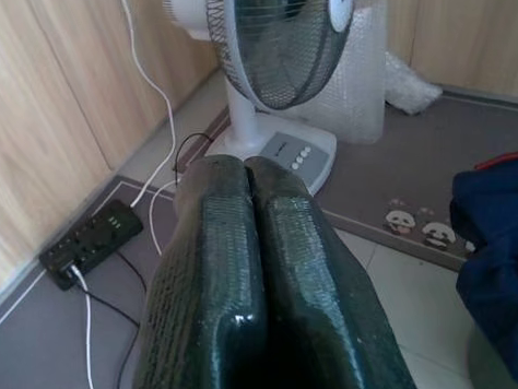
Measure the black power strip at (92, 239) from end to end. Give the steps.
Actual span ~ 19.4 cm
Opposite edges: (50, 274), (131, 209)
Apparent span = sqrt((131 - 50)**2 + (274 - 209)**2) = 104 px
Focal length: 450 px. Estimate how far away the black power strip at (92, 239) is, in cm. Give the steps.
Distance = focal length * actual span / apparent span = 450 * 19.4 / 104 = 83.9 cm
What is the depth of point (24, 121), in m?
0.777
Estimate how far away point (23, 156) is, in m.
0.796
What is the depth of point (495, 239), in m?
0.413
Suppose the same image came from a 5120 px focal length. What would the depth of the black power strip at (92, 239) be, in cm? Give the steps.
Distance = focal length * actual span / apparent span = 5120 * 19.4 / 104 = 955.1 cm
